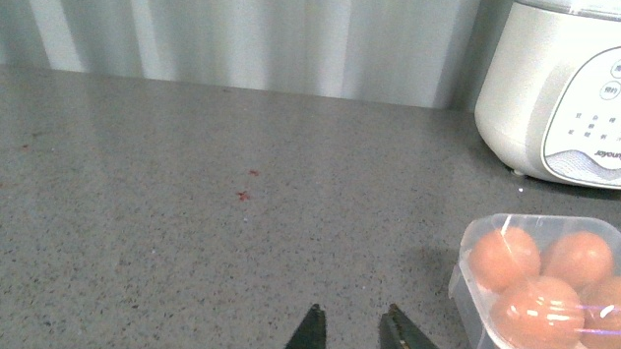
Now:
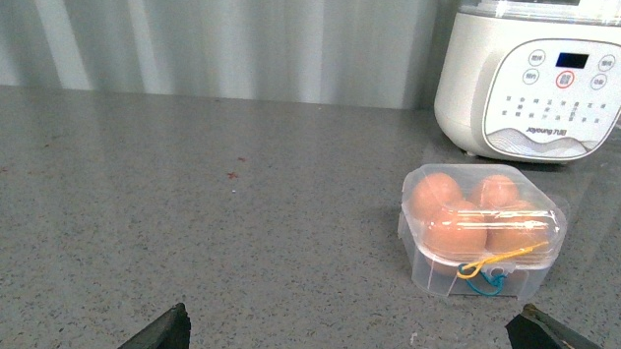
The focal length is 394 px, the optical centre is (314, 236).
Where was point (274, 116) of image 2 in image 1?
[289, 112]
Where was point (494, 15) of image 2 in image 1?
[567, 10]
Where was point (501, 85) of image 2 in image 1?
[571, 99]
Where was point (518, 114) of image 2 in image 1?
[587, 134]
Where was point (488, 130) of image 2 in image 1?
[548, 151]
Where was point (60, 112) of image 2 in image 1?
[47, 100]
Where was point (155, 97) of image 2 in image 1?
[155, 84]
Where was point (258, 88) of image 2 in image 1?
[271, 77]
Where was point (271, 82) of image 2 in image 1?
[286, 71]
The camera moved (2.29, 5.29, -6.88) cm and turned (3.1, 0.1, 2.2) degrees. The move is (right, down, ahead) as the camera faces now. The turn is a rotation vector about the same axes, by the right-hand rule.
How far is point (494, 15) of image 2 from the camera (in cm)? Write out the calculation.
Match in image 1: (567, 10)
Lens distortion: small
Corrected for the turn = (567, 10) rotated by (-3.1, -0.1, -2.2) degrees = (550, 29)
Disparity in x = 550 - 494 = 56 px
Pixels from centre = 550 - 314 = 236 px
Depth = (focal length * move right - pixels from centre * move ahead) / disparity = (394 * 2.29 - 236 * (-6.88)) / 56 = (902.26 - (-1623.68)) / 56 = 2525.94 / 56 = 45.1 cm
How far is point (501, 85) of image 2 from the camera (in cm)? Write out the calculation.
Match in image 1: (571, 99)
Lens distortion: small
Corrected for the turn = (571, 99) rotated by (-3.1, -0.1, -2.2) degrees = (561, 113)
Disparity in x = 561 - 501 = 60 px
Pixels from centre = 561 - 314 = 247 px
Depth = (focal length * move right - pixels from centre * move ahead) / disparity = (394 * 2.29 - 247 * (-6.88)) / 60 = (902.26 - (-1699.36)) / 60 = 2601.62 / 60 = 43.4 cm
